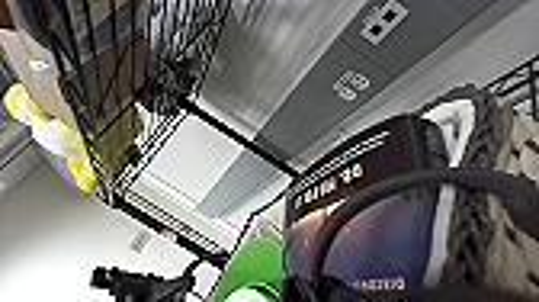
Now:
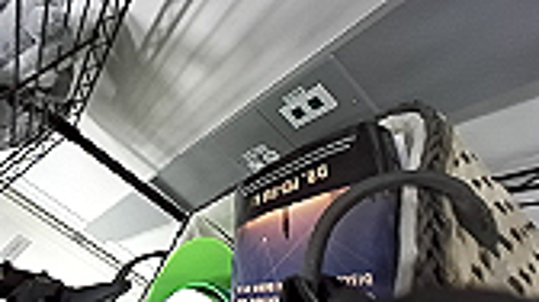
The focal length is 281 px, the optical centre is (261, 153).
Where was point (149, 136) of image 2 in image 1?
[249, 100]
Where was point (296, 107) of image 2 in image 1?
[374, 26]
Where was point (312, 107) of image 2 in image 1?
[387, 21]
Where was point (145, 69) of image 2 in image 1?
[246, 37]
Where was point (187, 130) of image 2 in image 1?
[281, 83]
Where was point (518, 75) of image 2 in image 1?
out of view
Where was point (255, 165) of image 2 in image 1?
[345, 94]
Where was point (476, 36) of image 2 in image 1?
out of view
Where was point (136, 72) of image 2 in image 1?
[238, 43]
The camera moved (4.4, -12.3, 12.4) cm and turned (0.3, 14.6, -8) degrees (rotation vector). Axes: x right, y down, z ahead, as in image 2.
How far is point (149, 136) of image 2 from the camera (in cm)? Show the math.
In image 1: (249, 100)
Lens distortion: small
With the camera's turn undone = (249, 100) rotated by (-0.3, -14.6, 8) degrees = (183, 93)
Shift in y = 93 - 136 = -43 px
Pixels from centre = 93 - 153 = -60 px
Depth = (focal length · move down - pixels from centre · move ahead) / shift = (281 · (-12.3) - (-60) · 12.4) / (-43) = (-3456.3 - (-744)) / (-43) = -2712.3 / (-43) = 63.1 cm
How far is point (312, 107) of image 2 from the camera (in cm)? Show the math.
In image 1: (387, 21)
Lens distortion: small
With the camera's turn undone = (387, 21) rotated by (-0.3, -14.6, 8) degrees = (323, 46)
Shift in y = 46 - 107 = -61 px
Pixels from centre = 46 - 153 = -107 px
Depth = (focal length · move down - pixels from centre · move ahead) / shift = (281 · (-12.3) - (-107) · 12.4) / (-61) = (-3456.3 - (-1326.8)) / (-61) = -2129.5 / (-61) = 34.9 cm
